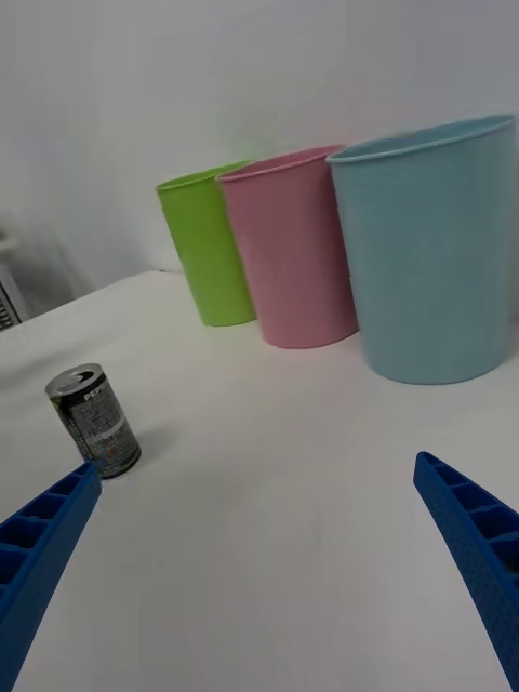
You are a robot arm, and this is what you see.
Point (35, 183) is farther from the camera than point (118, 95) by 62.2 centimetres.
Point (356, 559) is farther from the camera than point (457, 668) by 6.5 centimetres.
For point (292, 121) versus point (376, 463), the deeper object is point (292, 121).
